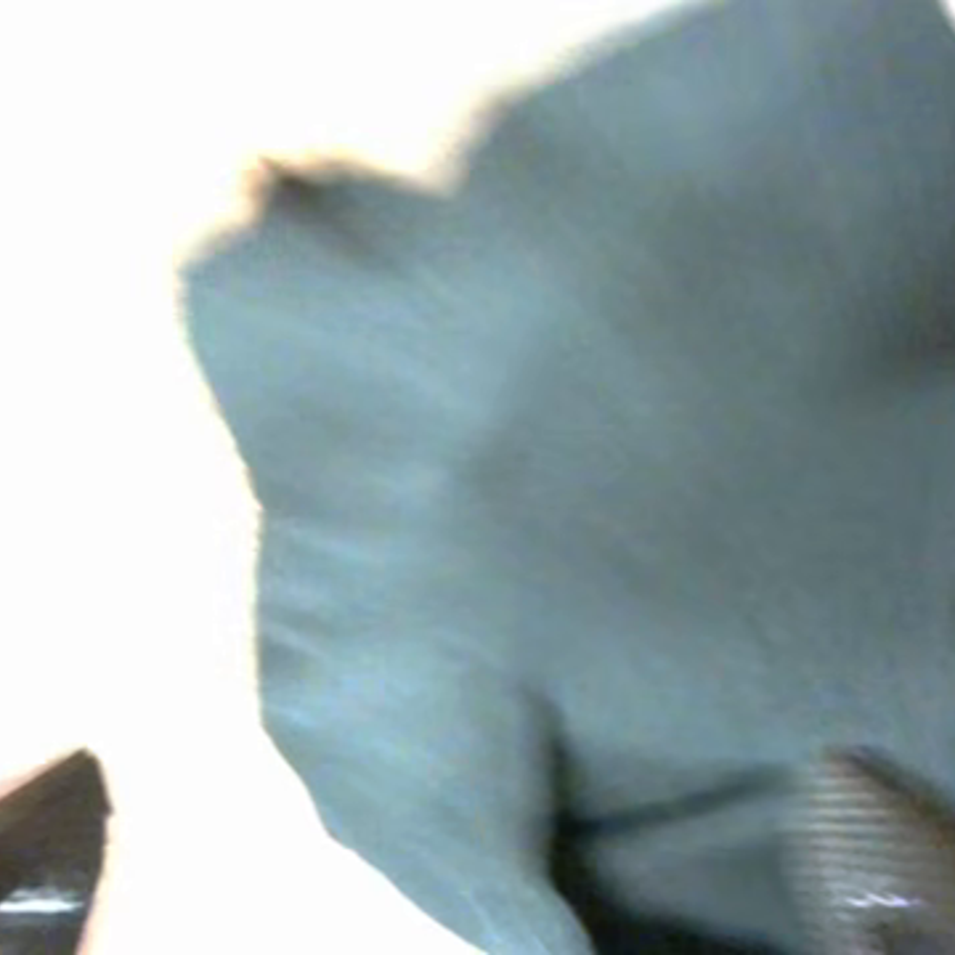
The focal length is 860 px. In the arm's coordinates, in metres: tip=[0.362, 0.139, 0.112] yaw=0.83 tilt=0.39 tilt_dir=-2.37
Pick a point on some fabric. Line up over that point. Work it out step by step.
Fabric: at (725, 407)
Going straight down, the gripper lands at: (666, 429)
Gap right in the picture ≈ 0.012 m
Gap up in the picture ≈ 0.007 m
Picture right, in the arm's axes = (cos(yaw), sin(yaw)) = (cos(0.83), sin(0.83)) = (0.675, 0.738)
Picture up, in the arm's axes = (-sin(yaw), cos(yaw)) = (-0.738, 0.675)
Move = gap right × picture right + gap up × picture up = 0.012 × (0.675, 0.738) + 0.007 × (-0.738, 0.675) = (0.003, 0.014) m
Goal = tip + move = (0.362, 0.139) + (0.003, 0.014) = (0.365, 0.153) m
Length of the move = √(0.003² + 0.014²) = 0.014 m
Lined up before moving (within 0.02 m)? 0.014 < 0.02, so yes
